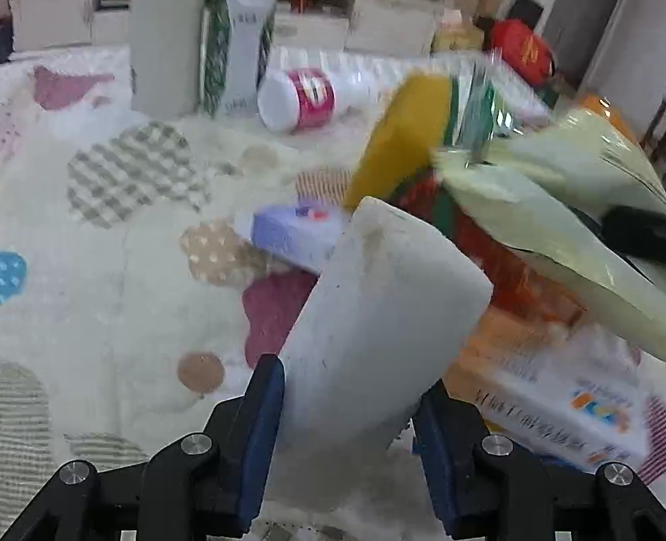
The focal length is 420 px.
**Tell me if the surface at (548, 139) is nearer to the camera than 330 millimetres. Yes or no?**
yes

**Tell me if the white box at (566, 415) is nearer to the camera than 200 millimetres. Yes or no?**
yes

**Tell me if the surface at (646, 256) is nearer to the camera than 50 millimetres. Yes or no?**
no

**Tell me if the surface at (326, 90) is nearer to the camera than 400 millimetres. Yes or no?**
yes

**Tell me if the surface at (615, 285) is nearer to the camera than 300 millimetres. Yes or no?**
yes

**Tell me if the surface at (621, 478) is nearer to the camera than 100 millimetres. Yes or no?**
yes

